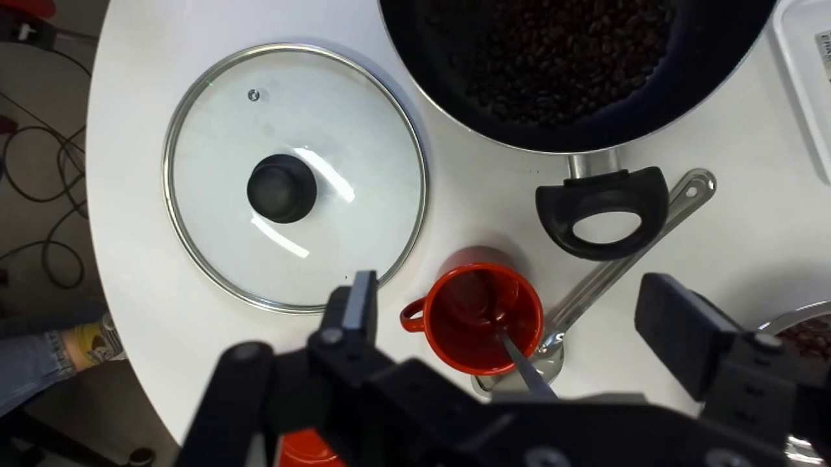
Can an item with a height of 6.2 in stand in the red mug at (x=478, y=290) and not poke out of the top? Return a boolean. false
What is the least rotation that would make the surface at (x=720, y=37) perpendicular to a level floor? around 9°
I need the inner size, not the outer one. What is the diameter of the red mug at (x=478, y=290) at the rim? around 3.4 in
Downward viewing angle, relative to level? around 77°
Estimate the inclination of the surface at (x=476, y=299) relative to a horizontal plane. around 2°
